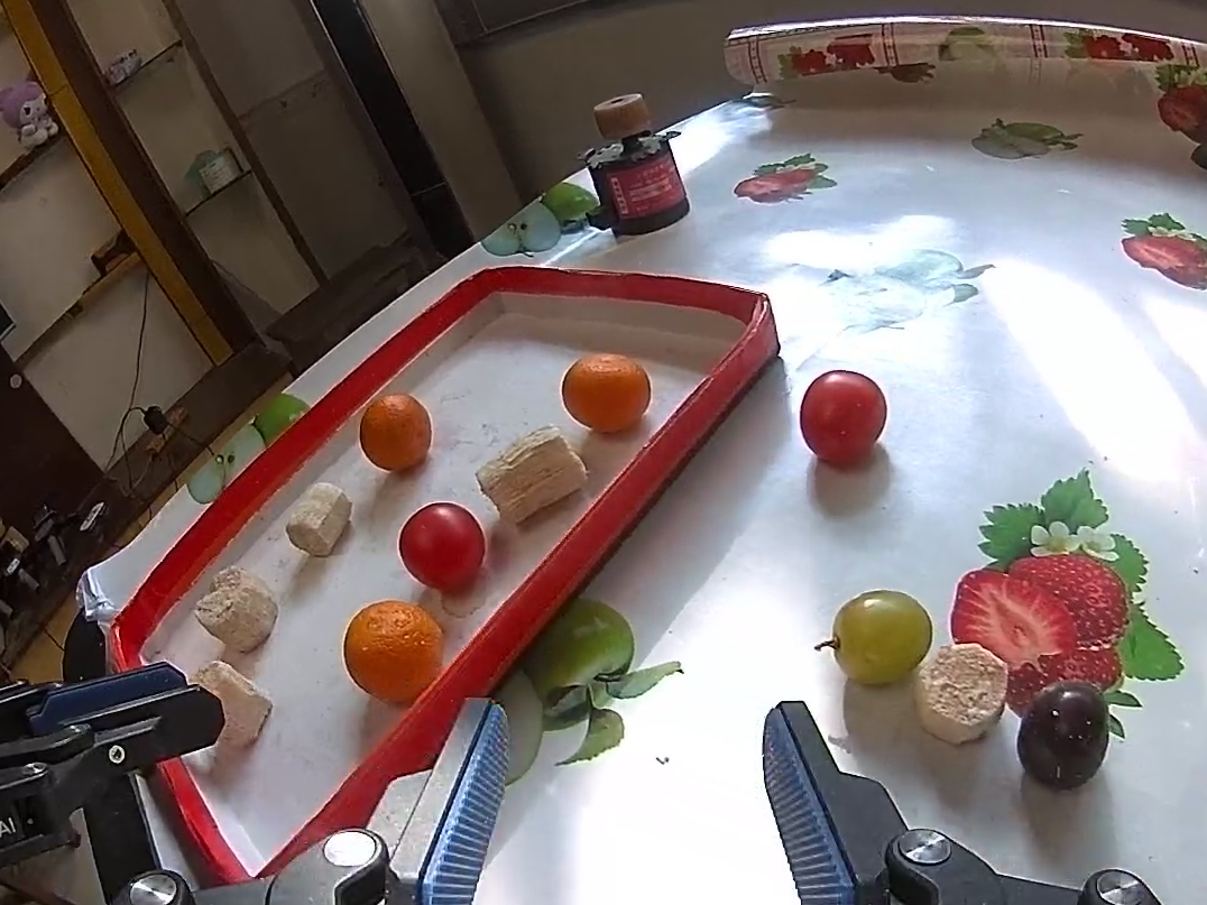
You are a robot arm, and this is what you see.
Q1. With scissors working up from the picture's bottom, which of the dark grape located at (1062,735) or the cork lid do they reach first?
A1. the dark grape

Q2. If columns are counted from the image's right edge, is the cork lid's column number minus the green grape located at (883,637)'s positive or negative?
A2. positive

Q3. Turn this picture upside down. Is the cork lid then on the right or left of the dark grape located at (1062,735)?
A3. right

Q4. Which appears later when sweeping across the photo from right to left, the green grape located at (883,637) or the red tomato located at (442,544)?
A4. the red tomato

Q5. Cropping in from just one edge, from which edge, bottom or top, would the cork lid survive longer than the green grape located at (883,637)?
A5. bottom

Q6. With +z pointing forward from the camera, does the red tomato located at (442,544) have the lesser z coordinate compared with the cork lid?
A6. yes

